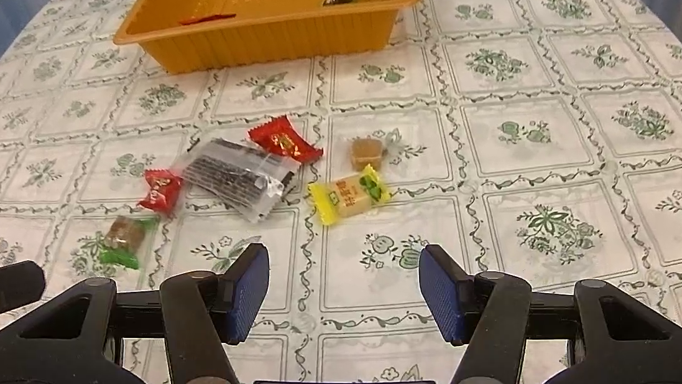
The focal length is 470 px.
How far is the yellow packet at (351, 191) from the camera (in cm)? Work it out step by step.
Actual size ≈ 4.6 cm
Endpoints: (316, 206), (382, 180)
Apparent size = √((382 - 316)² + (206 - 180)²) = 71 px
Distance from the camera = focal length · actual size / apparent size = 470 · 4.6 / 71 = 30.5 cm
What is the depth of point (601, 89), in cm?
33.9
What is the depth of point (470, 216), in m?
0.274
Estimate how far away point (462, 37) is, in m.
0.413
